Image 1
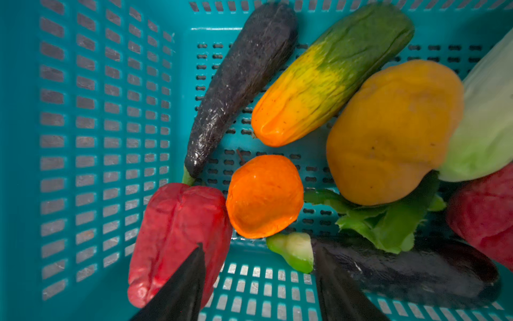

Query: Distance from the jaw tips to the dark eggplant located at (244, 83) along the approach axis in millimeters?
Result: Approximately 78 mm.
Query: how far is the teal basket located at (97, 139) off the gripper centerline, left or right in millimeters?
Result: Left by 98 mm.
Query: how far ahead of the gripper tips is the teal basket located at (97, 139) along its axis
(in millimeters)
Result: Approximately 42 mm.
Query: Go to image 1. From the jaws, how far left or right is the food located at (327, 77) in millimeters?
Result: Right by 46 mm.
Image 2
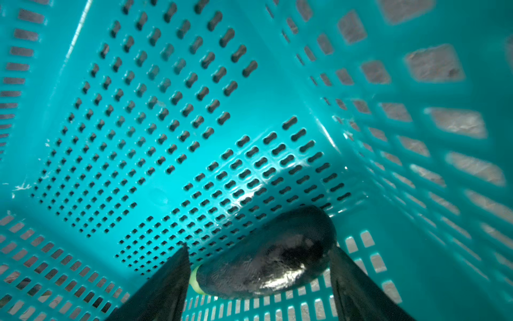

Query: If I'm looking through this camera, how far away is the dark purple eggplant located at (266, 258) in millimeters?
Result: Approximately 113 mm.
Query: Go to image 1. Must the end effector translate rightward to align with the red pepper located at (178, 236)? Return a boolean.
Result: False
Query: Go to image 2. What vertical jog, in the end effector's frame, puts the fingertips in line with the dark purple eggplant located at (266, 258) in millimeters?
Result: Down by 18 mm.
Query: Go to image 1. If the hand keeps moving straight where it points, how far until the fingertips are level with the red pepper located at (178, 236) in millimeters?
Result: Approximately 16 mm.
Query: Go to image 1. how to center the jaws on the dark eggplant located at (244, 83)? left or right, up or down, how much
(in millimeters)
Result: Left by 9 mm and up by 72 mm.
